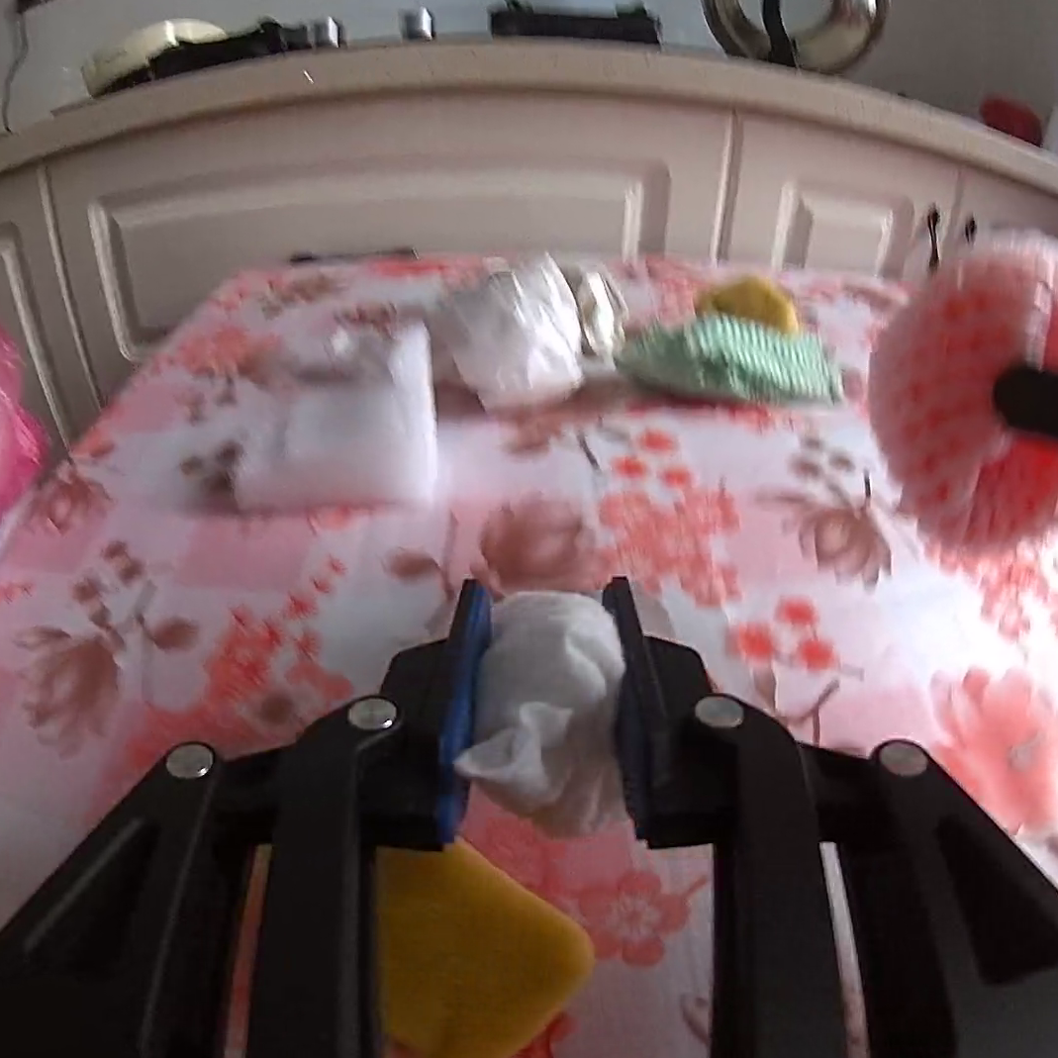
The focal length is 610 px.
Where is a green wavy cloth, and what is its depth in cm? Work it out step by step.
Position in the image: (722, 358)
Opposite edges: (727, 399), (734, 316)
Apparent size = √((734 - 727)² + (399 - 316)²) = 83 px
True size ≈ 4.6 cm
Depth = focal length · true size / apparent size = 610 · 4.6 / 83 = 33.8 cm
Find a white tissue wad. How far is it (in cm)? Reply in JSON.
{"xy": [540, 756], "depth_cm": 8.5}
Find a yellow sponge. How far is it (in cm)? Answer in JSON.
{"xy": [760, 300], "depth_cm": 35.4}
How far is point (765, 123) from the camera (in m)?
0.502
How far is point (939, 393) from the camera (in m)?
0.127
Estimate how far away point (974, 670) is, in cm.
18.5
